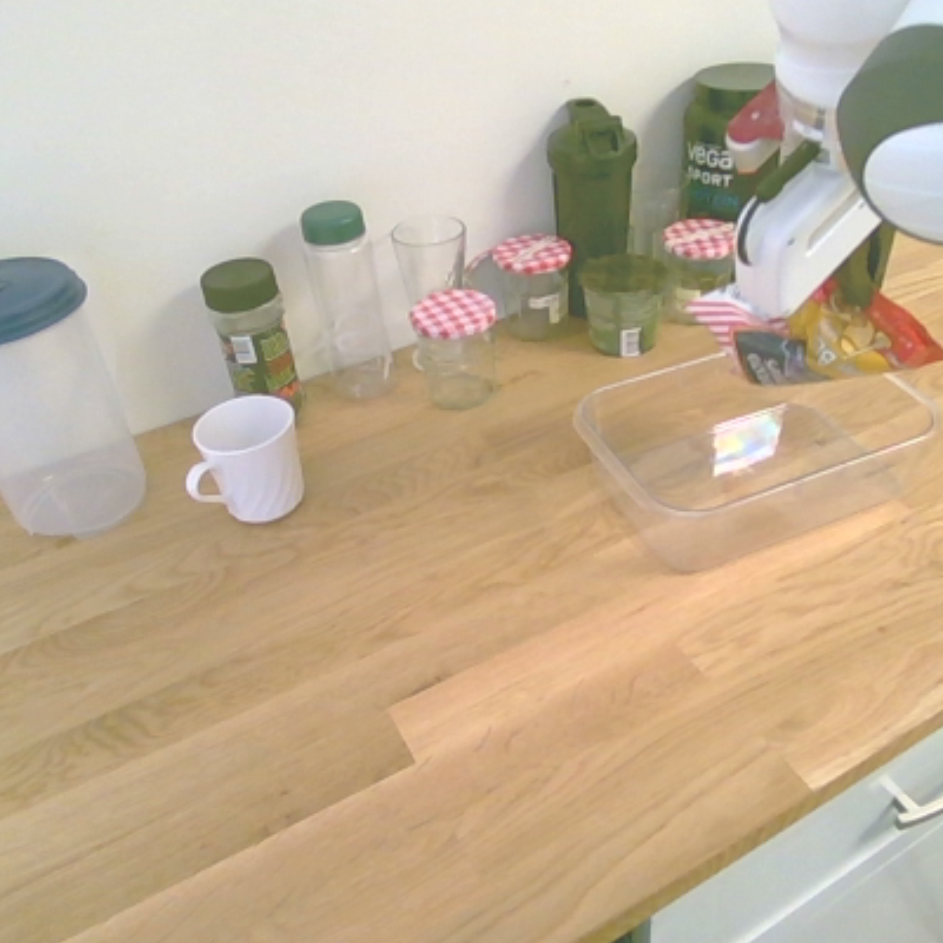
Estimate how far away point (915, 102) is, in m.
0.35
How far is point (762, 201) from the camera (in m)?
0.50
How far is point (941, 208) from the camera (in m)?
0.37
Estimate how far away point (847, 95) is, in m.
0.38
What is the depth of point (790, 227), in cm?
51.1
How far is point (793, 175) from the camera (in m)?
0.51
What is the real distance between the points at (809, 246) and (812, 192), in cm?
3.6
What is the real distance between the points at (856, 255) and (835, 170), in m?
0.10
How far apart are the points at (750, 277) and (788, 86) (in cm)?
10.7
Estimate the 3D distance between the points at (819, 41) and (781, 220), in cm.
9.6
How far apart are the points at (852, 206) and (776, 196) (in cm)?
6.2
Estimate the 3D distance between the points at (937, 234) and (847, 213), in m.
0.16
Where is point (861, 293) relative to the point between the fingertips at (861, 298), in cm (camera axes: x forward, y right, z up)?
-2.6, -1.0, -0.1
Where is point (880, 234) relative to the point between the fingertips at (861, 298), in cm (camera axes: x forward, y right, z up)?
-6.4, -1.1, 3.1
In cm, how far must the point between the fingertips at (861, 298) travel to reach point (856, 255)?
7.7
